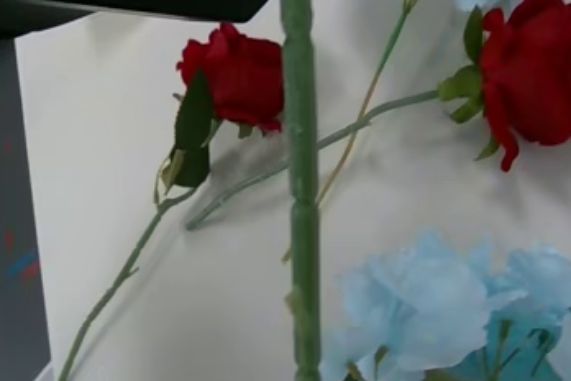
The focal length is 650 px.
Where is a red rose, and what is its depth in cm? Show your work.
Pixel: (547, 71)
Edge pixels: (524, 0), (564, 141)
Size in pixels = sqrt((564 - 524)**2 + (141 - 0)**2) = 147 px
Real size ~ 7.1 cm
Distance from the camera = focal length * real size / size in pixels = 650 * 7.1 / 147 = 31.4 cm
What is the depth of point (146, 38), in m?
0.627
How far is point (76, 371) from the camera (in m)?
0.482
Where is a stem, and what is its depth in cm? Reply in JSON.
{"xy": [128, 268], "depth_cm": 49.2}
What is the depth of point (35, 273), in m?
1.872
